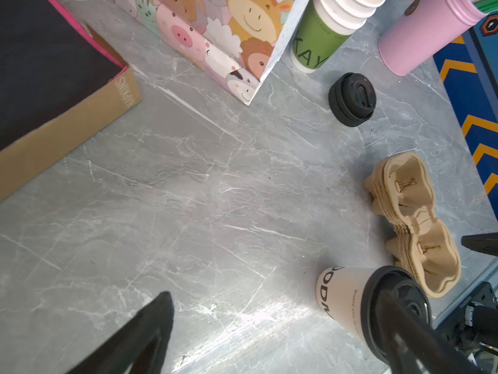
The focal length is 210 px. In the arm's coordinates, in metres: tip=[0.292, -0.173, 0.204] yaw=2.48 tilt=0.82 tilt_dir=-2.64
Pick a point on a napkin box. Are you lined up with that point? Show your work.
Napkin box: pixel (59, 129)
Where the gripper would land if lowered vertically: (218, 265)
Error right in the picture ≈ -0.160 m
Error up in the picture ≈ 0.120 m
Picture right, in the arm's axes = (cos(yaw), sin(yaw)) = (cos(2.48), sin(2.48)) = (-0.789, 0.614)
Picture up, in the arm's axes = (-sin(yaw), cos(yaw)) = (-0.614, -0.789)
Move = error right × picture right + error up × picture up = -0.160 × (-0.789, 0.614) + 0.120 × (-0.614, -0.789) = (0.053, -0.193) m
New position = tip + move = (0.292, -0.173) + (0.053, -0.193) = (0.345, -0.366) m
Length of the move = √(0.053² + (-0.193)²) = 0.200 m
Lined up (within 0.02 m)? 0.200 ≥ 0.02, so no
